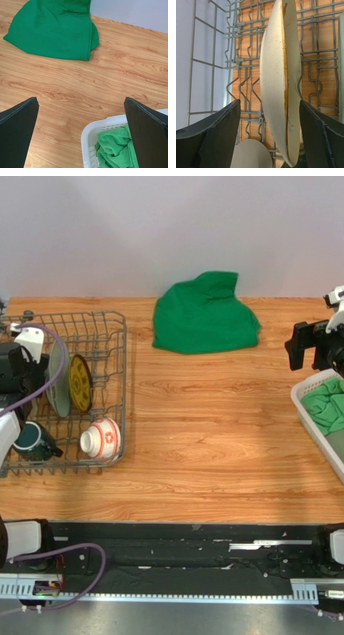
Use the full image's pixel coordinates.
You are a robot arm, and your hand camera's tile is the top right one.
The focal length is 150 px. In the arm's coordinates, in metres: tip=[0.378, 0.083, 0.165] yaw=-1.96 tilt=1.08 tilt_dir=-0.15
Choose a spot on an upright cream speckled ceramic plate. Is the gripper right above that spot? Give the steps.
Upright cream speckled ceramic plate: at (275, 87)
Going straight down, the gripper lands at: (302, 106)
Gap right in the image ≈ 0.018 m, ignoring height (the point only appears left of the landing spot because of the viewpoint)
Gap up in the image ≈ 0.013 m
Image right, in the arm's axes = (cos(yaw), sin(yaw)) = (cos(-1.96), sin(-1.96)) = (-0.379, -0.925)
Image up, in the arm's axes = (-sin(yaw), cos(yaw)) = (0.925, -0.379)
Move = gap right · image right + gap up · image up = 0.018 · (-0.379, -0.925) + 0.013 · (0.925, -0.379) = (0.005, -0.022) m
Target = tip + move = (0.378, 0.083) + (0.005, -0.022) = (0.383, 0.061) m
Length of the move = √(0.005² + (-0.022)²) = 0.023 m
Lined up (within 0.02 m)? 0.023 ≥ 0.02, so no
